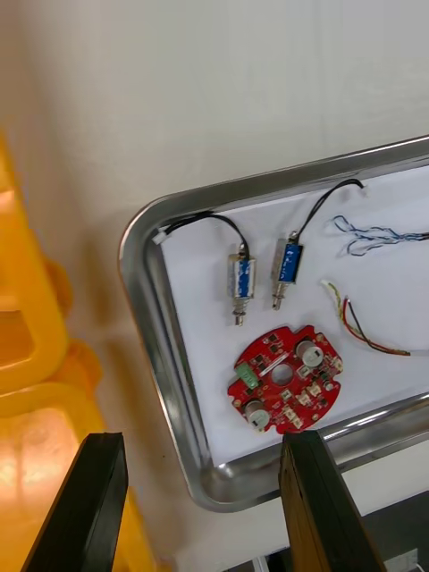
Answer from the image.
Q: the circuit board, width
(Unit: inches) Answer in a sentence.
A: It measures about 3.6 inches.
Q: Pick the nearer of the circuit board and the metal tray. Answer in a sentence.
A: The metal tray is the nearer one.
